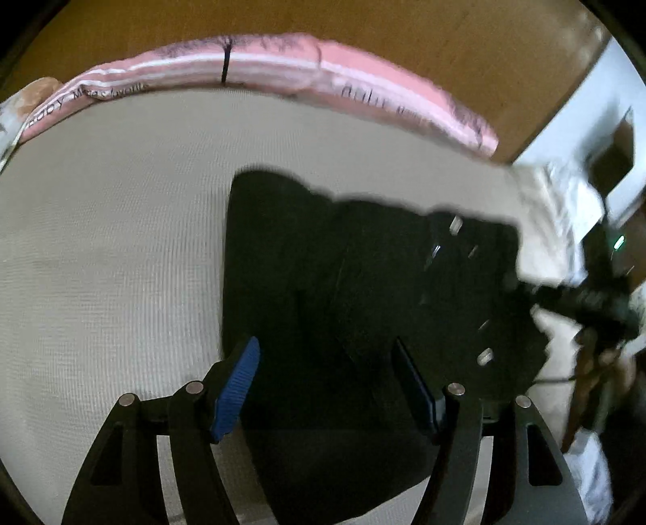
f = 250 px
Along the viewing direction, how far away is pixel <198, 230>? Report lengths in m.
0.172 meters
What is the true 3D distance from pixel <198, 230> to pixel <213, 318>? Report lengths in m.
0.071 meters
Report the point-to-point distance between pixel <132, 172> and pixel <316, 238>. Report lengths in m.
0.194 meters
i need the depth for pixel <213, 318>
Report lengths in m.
0.148 meters
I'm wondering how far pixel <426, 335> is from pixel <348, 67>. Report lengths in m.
0.399 meters
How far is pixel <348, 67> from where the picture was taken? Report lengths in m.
0.298 meters
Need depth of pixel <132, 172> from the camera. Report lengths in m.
0.173 meters
